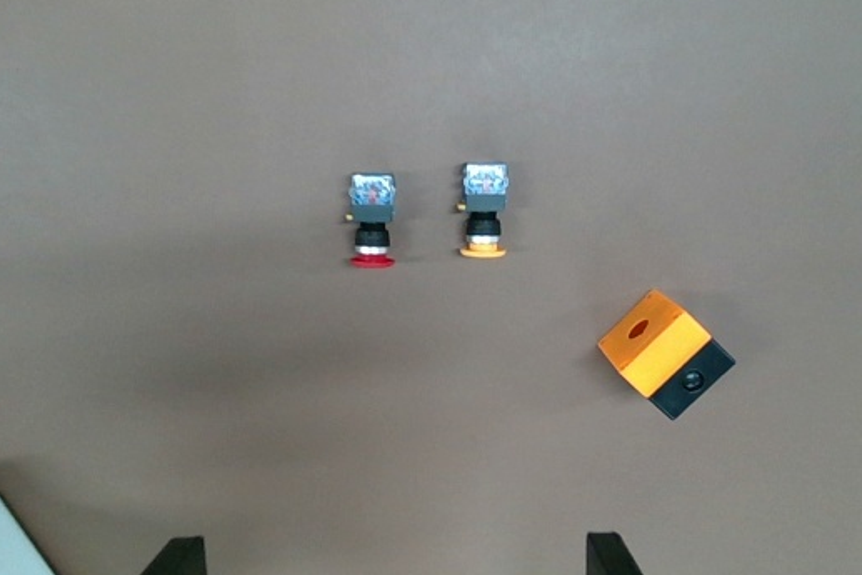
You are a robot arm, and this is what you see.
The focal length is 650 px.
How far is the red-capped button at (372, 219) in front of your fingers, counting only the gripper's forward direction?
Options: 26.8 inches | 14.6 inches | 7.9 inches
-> 14.6 inches
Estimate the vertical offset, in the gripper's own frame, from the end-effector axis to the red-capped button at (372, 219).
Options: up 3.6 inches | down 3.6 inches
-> up 3.6 inches
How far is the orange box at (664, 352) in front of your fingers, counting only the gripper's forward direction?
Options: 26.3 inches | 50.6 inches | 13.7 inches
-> 13.7 inches
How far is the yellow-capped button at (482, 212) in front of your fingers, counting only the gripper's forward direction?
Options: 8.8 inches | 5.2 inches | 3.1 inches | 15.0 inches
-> 15.0 inches
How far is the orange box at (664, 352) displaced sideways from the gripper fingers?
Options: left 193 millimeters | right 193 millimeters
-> right 193 millimeters
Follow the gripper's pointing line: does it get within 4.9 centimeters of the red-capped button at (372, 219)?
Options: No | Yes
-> No
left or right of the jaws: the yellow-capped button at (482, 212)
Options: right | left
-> right
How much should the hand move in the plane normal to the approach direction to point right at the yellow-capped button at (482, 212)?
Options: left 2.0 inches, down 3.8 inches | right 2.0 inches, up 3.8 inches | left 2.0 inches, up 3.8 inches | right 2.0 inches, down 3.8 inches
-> right 2.0 inches, up 3.8 inches
